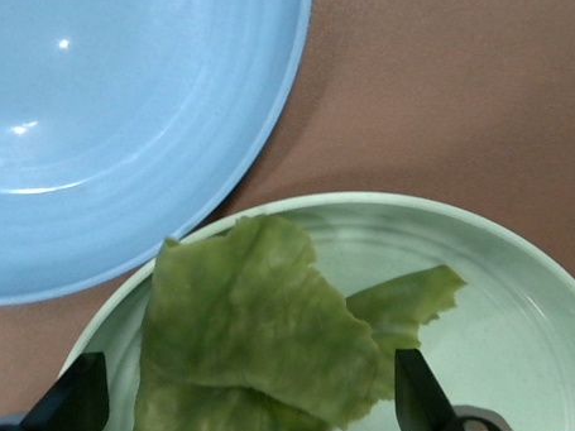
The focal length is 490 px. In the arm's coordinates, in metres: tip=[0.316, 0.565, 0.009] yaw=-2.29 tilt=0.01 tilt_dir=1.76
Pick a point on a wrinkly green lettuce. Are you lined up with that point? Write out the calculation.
Wrinkly green lettuce: pixel (260, 360)
Spot straight below the gripper: (252, 357)
Error right in the picture ~ 0.004 m
Error up in the picture ~ 0.008 m
Picture right, in the arm's axes = (cos(yaw), sin(yaw)) = (cos(-2.29), sin(-2.29)) = (-0.659, -0.752)
Picture up, in the arm's axes = (-sin(yaw), cos(yaw)) = (0.752, -0.659)
Move = error right * picture right + error up * picture up = 0.004 * (-0.659, -0.752) + 0.008 * (0.752, -0.659) = (0.003, -0.008) m
New position = tip + move = (0.316, 0.565) + (0.003, -0.008) = (0.319, 0.557) m
Distance to move = sqrt(0.003**2 + (-0.008)**2) = 0.009 m
Lined up (within 0.02 m)? 0.009 < 0.02, so yes
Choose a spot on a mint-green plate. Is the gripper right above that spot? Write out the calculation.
Mint-green plate: pixel (527, 350)
Spot straight below the gripper: (252, 357)
Error right in the picture ~ 0.092 m
Error up in the picture ~ 0.001 m
Picture right, in the arm's axes = (cos(yaw), sin(yaw)) = (cos(-2.29), sin(-2.29)) = (-0.659, -0.752)
Picture up, in the arm's axes = (-sin(yaw), cos(yaw)) = (0.752, -0.659)
Move = error right * picture right + error up * picture up = 0.092 * (-0.659, -0.752) + 0.001 * (0.752, -0.659) = (-0.060, -0.070) m
New position = tip + move = (0.316, 0.565) + (-0.060, -0.070) = (0.256, 0.495) m
Distance to move = sqrt((-0.060)**2 + (-0.070)**2) = 0.092 m
Lined up (within 0.02 m)? 0.092 >= 0.02, so no
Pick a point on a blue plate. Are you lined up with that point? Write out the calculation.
Blue plate: pixel (92, 34)
Spot straight below the gripper: (252, 357)
Error right in the picture ~ -0.048 m
Error up in the picture ~ 0.106 m
Picture right, in the arm's axes = (cos(yaw), sin(yaw)) = (cos(-2.29), sin(-2.29)) = (-0.659, -0.752)
Picture up, in the arm's axes = (-sin(yaw), cos(yaw)) = (0.752, -0.659)
Move = error right * picture right + error up * picture up = -0.048 * (-0.659, -0.752) + 0.106 * (0.752, -0.659) = (0.111, -0.034) m
New position = tip + move = (0.316, 0.565) + (0.111, -0.034) = (0.427, 0.531) m
Distance to move = sqrt(0.111**2 + (-0.034)**2) = 0.116 m
Lined up (within 0.02 m)? 0.116 >= 0.02, so no
